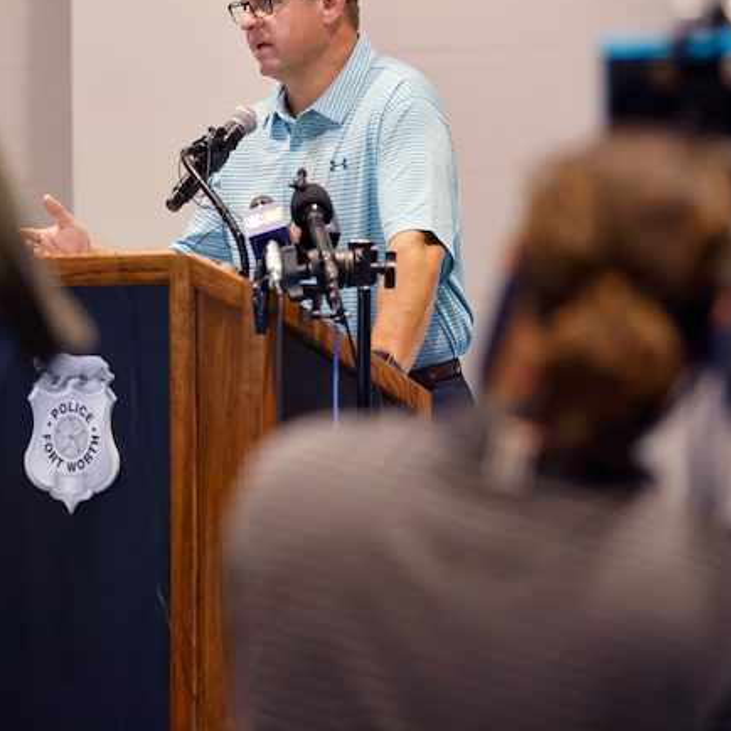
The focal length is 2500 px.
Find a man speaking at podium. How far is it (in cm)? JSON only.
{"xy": [339, 154], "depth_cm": 391.9}
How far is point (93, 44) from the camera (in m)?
4.81
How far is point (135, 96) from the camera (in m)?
4.78
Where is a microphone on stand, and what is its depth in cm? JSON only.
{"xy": [319, 234], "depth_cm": 319.0}
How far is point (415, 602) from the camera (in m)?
2.05
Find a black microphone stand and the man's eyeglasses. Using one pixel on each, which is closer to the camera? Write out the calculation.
Black microphone stand: pixel (364, 283), depth ≈ 319.8 cm
Man's eyeglasses: pixel (261, 4), depth ≈ 403.5 cm
Comparison: 319.8 < 403.5
Closer: black microphone stand
